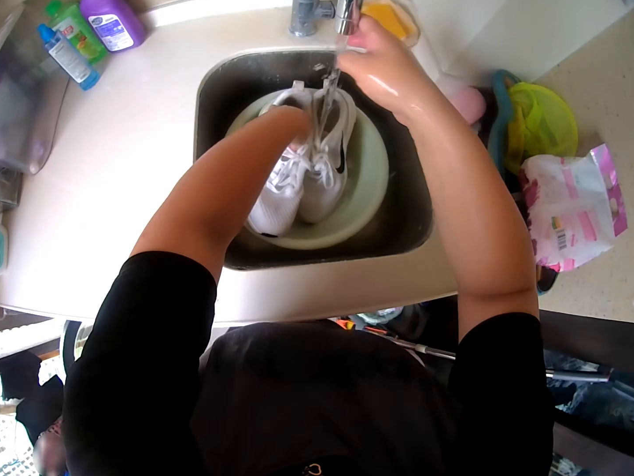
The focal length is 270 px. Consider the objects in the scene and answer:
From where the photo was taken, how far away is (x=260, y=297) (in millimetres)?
371

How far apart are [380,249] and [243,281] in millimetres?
310

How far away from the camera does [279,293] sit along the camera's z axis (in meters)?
0.374

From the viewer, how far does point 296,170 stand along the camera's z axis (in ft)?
1.533

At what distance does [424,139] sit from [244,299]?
0.302 m

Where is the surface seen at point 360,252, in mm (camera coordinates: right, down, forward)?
(90, 31, 557)

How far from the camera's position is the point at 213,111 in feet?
1.506

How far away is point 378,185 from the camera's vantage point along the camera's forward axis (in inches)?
20.32

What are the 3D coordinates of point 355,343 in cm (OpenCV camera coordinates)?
(3.8, 10.5, 25.3)

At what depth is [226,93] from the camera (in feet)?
1.527

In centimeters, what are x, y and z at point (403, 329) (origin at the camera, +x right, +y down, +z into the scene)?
(35.9, 38.0, 103.8)

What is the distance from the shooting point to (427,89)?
172mm

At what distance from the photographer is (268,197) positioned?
45.8cm

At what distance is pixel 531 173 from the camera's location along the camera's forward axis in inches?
12.52
